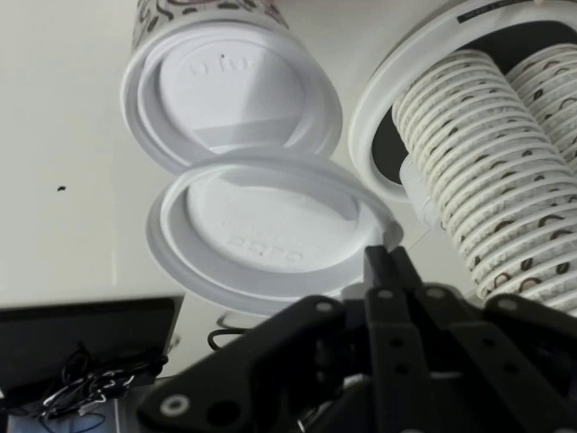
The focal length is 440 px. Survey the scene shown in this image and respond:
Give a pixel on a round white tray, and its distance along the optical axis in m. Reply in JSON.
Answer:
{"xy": [368, 144], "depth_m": 0.378}

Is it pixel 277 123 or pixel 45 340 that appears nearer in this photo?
pixel 277 123

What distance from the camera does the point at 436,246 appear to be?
65.8cm

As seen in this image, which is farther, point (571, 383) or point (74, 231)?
point (74, 231)

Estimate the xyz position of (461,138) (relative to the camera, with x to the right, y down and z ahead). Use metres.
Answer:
(0.117, -0.053, 0.293)

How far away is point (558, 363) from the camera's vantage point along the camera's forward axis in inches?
4.15

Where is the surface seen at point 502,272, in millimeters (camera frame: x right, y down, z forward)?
(127, 34, 257)

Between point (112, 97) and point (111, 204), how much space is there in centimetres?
13.0

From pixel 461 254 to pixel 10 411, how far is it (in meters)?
0.742

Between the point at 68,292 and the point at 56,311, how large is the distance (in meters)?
0.045

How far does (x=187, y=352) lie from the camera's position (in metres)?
0.796

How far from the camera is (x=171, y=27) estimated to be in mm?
165

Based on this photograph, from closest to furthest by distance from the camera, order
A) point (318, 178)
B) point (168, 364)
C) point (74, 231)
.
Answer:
point (318, 178) < point (74, 231) < point (168, 364)

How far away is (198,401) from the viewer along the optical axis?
8.7cm

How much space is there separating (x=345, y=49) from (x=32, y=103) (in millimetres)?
226

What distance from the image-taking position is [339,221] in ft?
0.603

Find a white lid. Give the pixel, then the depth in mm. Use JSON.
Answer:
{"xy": [269, 222], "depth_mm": 189}

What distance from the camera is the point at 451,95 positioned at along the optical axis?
30.7 cm

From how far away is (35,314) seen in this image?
1.833ft
